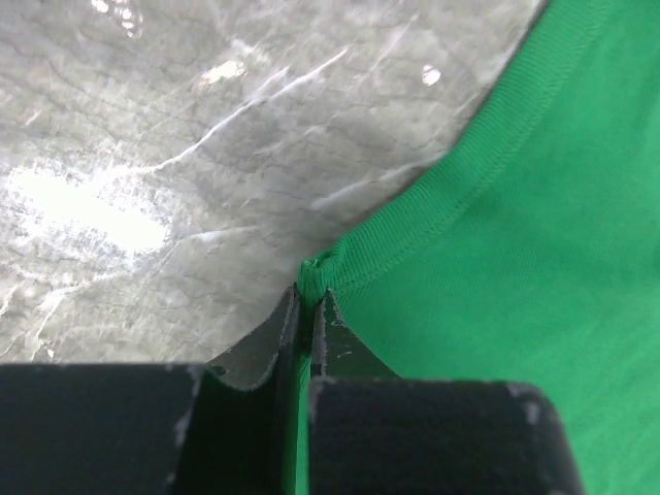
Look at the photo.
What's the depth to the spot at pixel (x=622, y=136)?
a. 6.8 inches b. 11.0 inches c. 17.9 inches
a

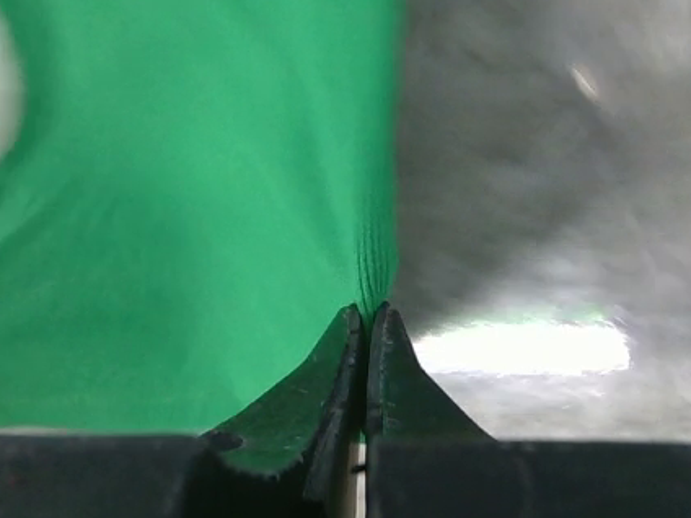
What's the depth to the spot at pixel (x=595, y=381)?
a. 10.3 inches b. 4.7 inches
a

